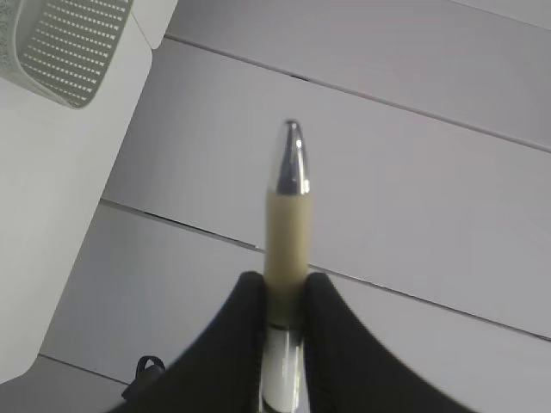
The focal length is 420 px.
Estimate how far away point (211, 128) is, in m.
0.962
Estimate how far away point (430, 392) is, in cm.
6.7
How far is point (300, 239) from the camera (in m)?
0.100
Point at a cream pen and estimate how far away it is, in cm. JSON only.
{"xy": [287, 197], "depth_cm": 9.4}
